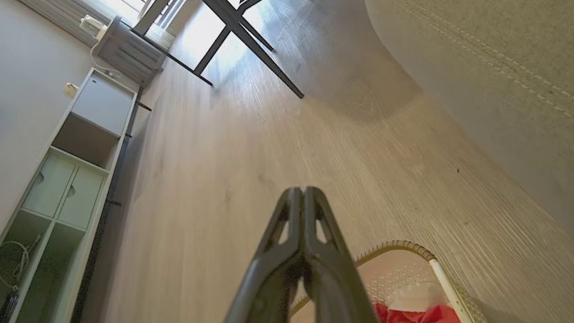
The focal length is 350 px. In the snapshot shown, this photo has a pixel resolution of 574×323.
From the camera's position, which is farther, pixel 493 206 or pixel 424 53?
pixel 493 206

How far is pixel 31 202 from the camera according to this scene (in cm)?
165.5

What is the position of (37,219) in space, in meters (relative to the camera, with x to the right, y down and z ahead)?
(-1.156, 0.266, 1.664)

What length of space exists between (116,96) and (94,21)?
3.521 feet

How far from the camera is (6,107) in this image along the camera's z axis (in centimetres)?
241.7

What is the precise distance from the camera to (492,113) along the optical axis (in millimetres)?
250

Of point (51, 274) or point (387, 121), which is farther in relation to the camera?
point (51, 274)

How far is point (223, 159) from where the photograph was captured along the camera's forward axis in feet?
4.425

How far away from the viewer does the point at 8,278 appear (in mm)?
1703

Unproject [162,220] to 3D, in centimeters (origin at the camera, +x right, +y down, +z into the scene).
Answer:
(-53.3, 25.3, 155.0)

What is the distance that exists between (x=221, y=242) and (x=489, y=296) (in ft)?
2.542

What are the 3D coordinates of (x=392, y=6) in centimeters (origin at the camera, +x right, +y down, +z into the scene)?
(11.0, -16.2, 35.0)

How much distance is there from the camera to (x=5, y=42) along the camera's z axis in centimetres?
276.0

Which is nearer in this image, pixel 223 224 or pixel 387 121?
pixel 387 121

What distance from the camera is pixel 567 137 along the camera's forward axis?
0.189 m

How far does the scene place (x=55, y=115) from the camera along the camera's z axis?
2.656m

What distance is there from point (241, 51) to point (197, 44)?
99.2cm

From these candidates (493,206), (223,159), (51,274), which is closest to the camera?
(493,206)

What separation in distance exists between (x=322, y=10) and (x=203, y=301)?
1051 mm

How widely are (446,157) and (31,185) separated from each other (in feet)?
6.087

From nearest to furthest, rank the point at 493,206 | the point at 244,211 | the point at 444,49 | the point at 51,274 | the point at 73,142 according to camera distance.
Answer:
the point at 444,49
the point at 493,206
the point at 244,211
the point at 51,274
the point at 73,142

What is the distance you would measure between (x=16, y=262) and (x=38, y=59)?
6.252 feet

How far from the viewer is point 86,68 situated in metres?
3.250
